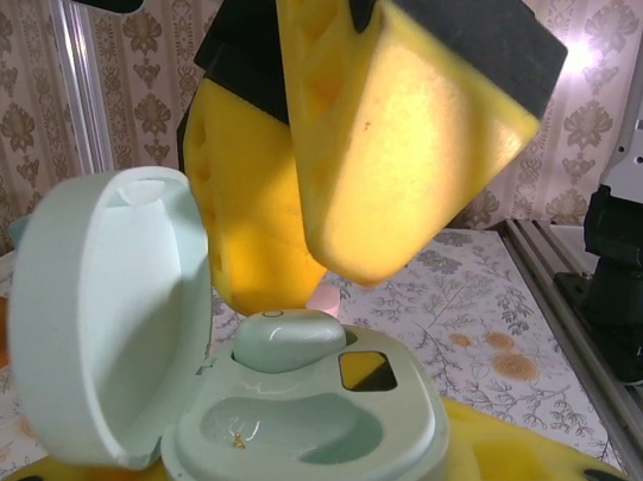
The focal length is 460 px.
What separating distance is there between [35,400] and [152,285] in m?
0.039

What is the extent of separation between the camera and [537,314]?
1.687 feet

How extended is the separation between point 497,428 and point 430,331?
419mm

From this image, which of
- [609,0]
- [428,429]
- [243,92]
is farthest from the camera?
[609,0]

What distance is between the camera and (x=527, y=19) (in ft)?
0.287

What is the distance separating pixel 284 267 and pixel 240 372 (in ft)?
0.114

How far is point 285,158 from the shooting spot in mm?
121

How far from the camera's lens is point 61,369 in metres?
0.044

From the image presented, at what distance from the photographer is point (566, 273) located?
1.933 ft

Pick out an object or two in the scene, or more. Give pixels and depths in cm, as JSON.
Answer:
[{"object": "mint charging case", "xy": [310, 443], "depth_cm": 6.1}, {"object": "whitish earbud", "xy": [288, 339], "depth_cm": 8.0}]

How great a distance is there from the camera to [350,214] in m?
0.070

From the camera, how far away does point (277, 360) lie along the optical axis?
3.05 inches

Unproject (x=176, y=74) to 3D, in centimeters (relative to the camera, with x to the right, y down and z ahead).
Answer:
(-24.3, -27.8, 76.9)

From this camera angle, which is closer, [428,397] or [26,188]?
[428,397]

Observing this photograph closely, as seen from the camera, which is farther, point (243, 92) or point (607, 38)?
point (607, 38)

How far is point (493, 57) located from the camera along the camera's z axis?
7.3 cm

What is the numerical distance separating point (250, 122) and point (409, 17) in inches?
2.48

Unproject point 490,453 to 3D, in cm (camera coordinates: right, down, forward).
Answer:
(2.5, 3.1, 6.8)
